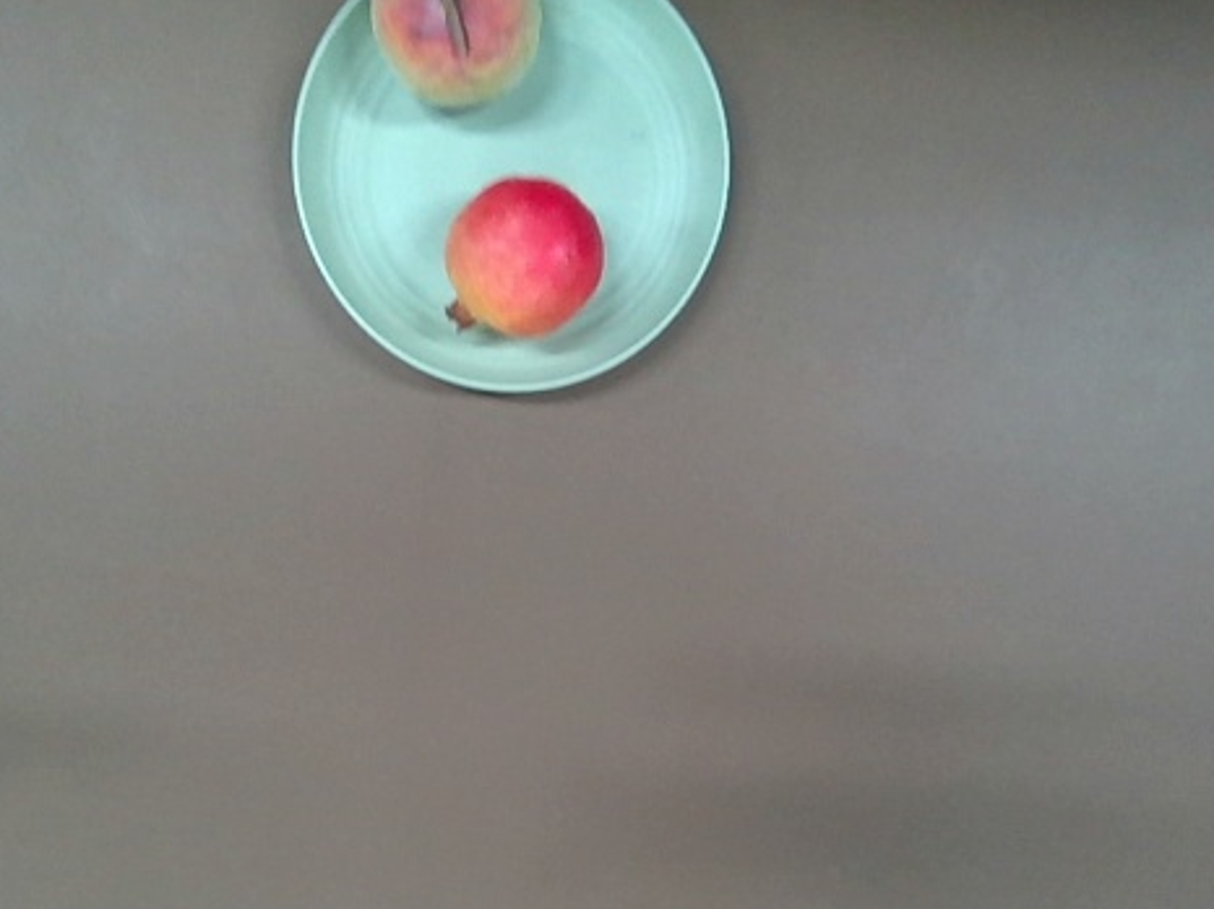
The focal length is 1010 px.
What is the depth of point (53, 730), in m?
0.597
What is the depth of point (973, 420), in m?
0.577
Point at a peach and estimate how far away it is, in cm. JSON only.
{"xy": [457, 29], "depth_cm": 46.6}
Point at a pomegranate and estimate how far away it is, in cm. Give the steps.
Pixel: (524, 256)
Endpoints: (524, 178), (524, 337)
Apparent span = 337 − 178 = 159 px
Real span ≈ 7.6 cm
Distance = focal length × real span / apparent span = 1010 × 7.6 / 159 = 48.3 cm
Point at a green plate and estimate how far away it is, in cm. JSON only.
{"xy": [636, 128], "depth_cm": 54.4}
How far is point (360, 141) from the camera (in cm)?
53.7
